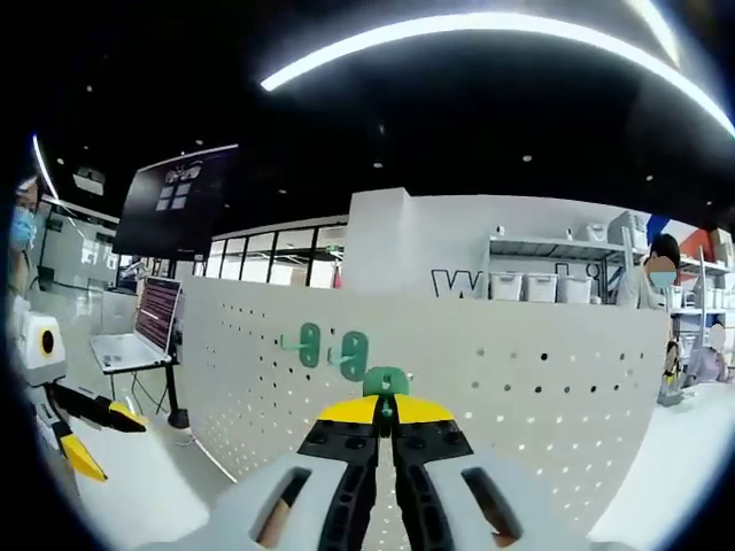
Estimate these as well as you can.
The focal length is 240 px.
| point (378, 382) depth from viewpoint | 0.125 m |
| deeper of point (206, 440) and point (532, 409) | Point (206, 440) |
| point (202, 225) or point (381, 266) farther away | Point (381, 266) |
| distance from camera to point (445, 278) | 2.574 m |
